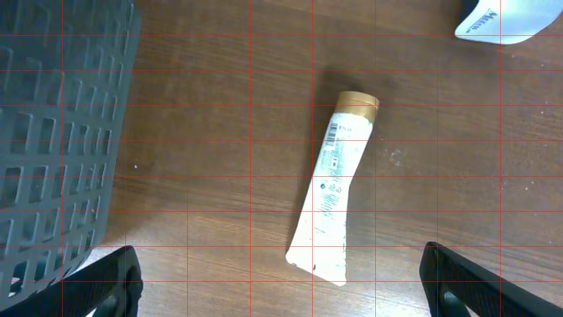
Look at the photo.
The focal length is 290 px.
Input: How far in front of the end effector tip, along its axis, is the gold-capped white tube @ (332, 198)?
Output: 7.6 in
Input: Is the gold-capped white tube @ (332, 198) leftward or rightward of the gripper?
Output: Right
